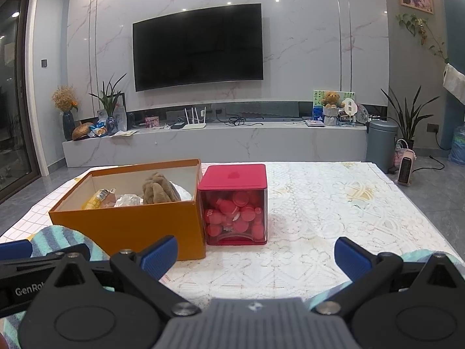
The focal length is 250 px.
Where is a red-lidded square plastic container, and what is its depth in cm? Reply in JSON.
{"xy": [234, 191], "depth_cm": 40.2}
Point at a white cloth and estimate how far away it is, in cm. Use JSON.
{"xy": [455, 81], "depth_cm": 166.1}
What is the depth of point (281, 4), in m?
1.662
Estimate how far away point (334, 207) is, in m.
0.541
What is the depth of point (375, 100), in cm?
195.9
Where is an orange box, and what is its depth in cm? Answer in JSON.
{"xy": [126, 227], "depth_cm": 34.7}
